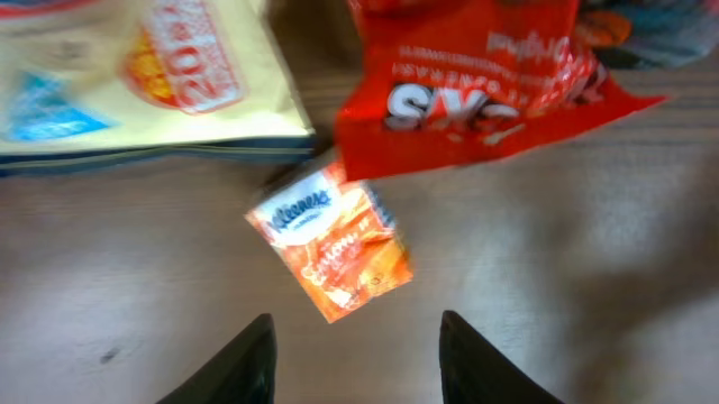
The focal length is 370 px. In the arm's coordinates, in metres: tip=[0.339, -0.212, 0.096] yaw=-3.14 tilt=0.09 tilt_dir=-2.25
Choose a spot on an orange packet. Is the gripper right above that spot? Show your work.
Orange packet: pixel (322, 220)
Where the gripper would land: (349, 214)
Error right in the image: about -0.011 m
Error up in the image: about -0.003 m
Image right, in the arm's axes = (cos(yaw), sin(yaw)) = (cos(-3.14), sin(-3.14)) = (-1.000, -0.002)
Image up, in the arm's axes = (-sin(yaw), cos(yaw)) = (0.002, -1.000)
Move = error right * image right + error up * image up = -0.011 * (-1.000, -0.002) + (-0.003) * (0.002, -1.000) = (0.011, 0.003) m
New position = tip + move = (0.339, -0.212) + (0.011, 0.003) = (0.350, -0.209) m
Distance to move = sqrt(0.011^2 + 0.003^2) = 0.011 m
Lined up (within 0.02 m)? 0.011 < 0.02, so yes
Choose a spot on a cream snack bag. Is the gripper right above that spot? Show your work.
Cream snack bag: pixel (196, 91)
Where the gripper would land: (349, 214)
Error right in the image: about -0.054 m
Error up in the image: about 0.054 m
Image right, in the arm's axes = (cos(yaw), sin(yaw)) = (cos(-3.14), sin(-3.14)) = (-1.000, -0.002)
Image up, in the arm's axes = (-sin(yaw), cos(yaw)) = (0.002, -1.000)
Move = error right * image right + error up * image up = -0.054 * (-1.000, -0.002) + 0.054 * (0.002, -1.000) = (0.054, -0.054) m
New position = tip + move = (0.339, -0.212) + (0.054, -0.054) = (0.393, -0.266) m
Distance to move = sqrt(0.054^2 + (-0.054)^2) = 0.076 m
Lined up (within 0.02 m)? 0.076 >= 0.02, so no
